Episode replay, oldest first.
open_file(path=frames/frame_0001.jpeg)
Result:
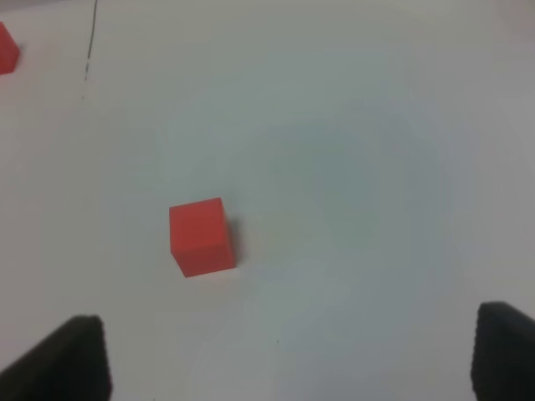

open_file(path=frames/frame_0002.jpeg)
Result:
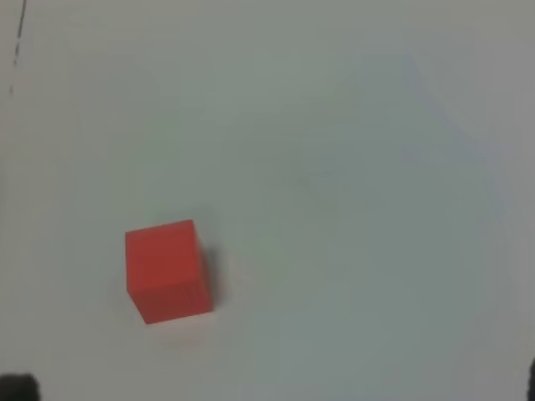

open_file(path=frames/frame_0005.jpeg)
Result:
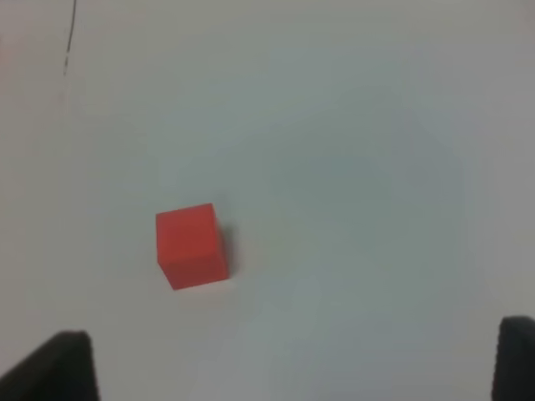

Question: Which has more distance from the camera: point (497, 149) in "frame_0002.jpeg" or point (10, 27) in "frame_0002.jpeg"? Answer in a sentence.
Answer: Between point (10, 27) in "frame_0002.jpeg" and point (497, 149) in "frame_0002.jpeg", the one lying at greater depth is point (10, 27) in "frame_0002.jpeg".

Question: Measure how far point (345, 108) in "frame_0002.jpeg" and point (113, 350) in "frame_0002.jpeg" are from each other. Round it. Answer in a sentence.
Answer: A straight line from point (345, 108) in "frame_0002.jpeg" to point (113, 350) in "frame_0002.jpeg" would be 24cm long.

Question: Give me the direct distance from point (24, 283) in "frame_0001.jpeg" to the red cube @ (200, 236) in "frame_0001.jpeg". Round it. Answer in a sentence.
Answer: The red cube @ (200, 236) in "frame_0001.jpeg" lies at a distance from point (24, 283) in "frame_0001.jpeg" of about 15cm.

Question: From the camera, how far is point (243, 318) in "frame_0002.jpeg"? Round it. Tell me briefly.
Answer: Measured from the camera, point (243, 318) in "frame_0002.jpeg" is 40cm away.

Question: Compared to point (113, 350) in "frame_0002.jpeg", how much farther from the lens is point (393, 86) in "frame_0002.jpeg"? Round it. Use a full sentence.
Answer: The distance from the camera to point (393, 86) in "frame_0002.jpeg" minus the distance to point (113, 350) in "frame_0002.jpeg" comes out to 12cm.

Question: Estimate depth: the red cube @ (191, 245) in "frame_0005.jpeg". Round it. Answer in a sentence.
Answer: Measured from the camera, the red cube @ (191, 245) in "frame_0005.jpeg" is 37cm away.

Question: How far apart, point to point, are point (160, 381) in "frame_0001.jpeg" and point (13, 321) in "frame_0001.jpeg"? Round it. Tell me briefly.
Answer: distance from point (160, 381) in "frame_0001.jpeg" to point (13, 321) in "frame_0001.jpeg" is roughly 12cm

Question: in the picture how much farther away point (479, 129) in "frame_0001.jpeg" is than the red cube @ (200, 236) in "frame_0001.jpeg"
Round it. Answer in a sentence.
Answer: Relative to the red cube @ (200, 236) in "frame_0001.jpeg", point (479, 129) in "frame_0001.jpeg" is further back by 10cm.

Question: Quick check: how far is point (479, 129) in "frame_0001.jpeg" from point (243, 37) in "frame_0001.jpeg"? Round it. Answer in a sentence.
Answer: The real-world distance between point (479, 129) in "frame_0001.jpeg" and point (243, 37) in "frame_0001.jpeg" is approximately 27cm.

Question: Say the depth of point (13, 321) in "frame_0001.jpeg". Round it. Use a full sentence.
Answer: The distance from the camera to point (13, 321) in "frame_0001.jpeg" comes out to 39cm.

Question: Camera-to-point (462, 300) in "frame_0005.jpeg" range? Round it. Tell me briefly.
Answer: The camera is separated from point (462, 300) in "frame_0005.jpeg" by 38cm.

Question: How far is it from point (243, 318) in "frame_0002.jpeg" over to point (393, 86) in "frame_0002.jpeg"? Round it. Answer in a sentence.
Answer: Measured point to point, point (243, 318) in "frame_0002.jpeg" and point (393, 86) in "frame_0002.jpeg" are 22cm apart.

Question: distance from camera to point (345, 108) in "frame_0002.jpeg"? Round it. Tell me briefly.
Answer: The distance between the lens and point (345, 108) in "frame_0002.jpeg" is 50cm.

